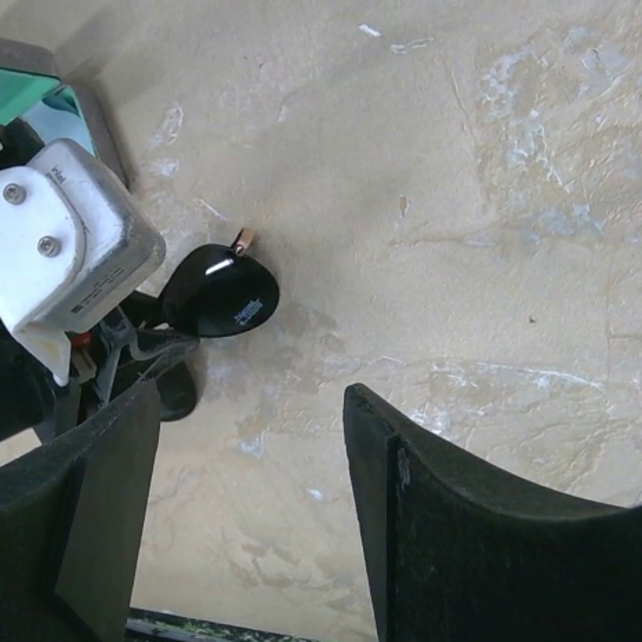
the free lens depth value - 0.29 m
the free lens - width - 0.05 m
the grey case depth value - 0.31 m
